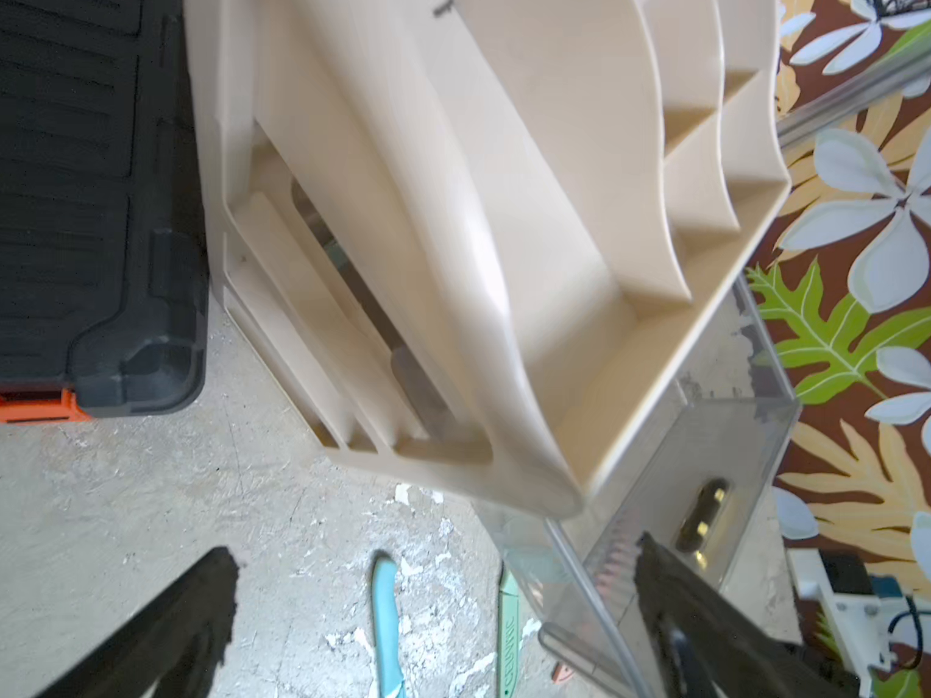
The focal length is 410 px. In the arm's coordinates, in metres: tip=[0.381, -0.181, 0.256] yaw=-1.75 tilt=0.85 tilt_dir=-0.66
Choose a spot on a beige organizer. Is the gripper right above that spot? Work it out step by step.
Beige organizer: at (496, 172)
Spot straight below the gripper: (288, 492)
Offset right in the picture ~ 0.026 m
Offset up in the picture ~ 0.113 m
Picture right, in the arm's axes = (cos(yaw), sin(yaw)) = (cos(-1.75), sin(-1.75)) = (-0.178, -0.984)
Picture up, in the arm's axes = (-sin(yaw), cos(yaw)) = (0.984, -0.178)
Move = offset right * picture right + offset up * picture up = 0.026 * (-0.178, -0.984) + 0.113 * (0.984, -0.178) = (0.107, -0.046) m
New position = tip + move = (0.381, -0.181) + (0.107, -0.046) = (0.488, -0.227) m
Length of the move = sqrt(0.107**2 + (-0.046)**2) = 0.116 m
Lined up (within 0.02 m)? 0.116 >= 0.02, so no
